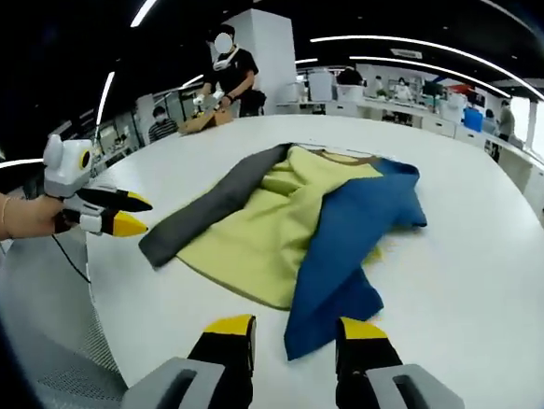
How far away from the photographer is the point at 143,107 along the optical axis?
4463 millimetres

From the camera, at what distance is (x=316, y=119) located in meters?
0.88

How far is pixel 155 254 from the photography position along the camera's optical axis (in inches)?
8.44

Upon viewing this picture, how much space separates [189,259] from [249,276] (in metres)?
0.08

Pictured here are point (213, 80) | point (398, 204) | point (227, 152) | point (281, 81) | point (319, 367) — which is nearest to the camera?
point (319, 367)

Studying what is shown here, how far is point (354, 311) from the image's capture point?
0.391 ft

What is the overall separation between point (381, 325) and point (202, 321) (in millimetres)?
142

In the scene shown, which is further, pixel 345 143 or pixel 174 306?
pixel 345 143

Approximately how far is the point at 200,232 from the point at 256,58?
306.6 centimetres

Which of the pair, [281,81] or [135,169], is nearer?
[135,169]

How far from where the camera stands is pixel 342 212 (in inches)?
7.05

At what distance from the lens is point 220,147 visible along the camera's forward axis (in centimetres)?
63.3

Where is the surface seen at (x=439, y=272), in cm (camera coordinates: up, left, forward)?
(-6.0, -15.6, 12.7)

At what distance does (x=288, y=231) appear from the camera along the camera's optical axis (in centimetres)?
17.5

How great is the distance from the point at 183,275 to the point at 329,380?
0.545 feet

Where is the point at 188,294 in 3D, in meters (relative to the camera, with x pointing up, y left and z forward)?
(-0.083, 0.081, 0.162)

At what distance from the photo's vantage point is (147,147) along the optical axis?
1317 mm

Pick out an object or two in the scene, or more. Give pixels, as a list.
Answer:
- garment (283,218)
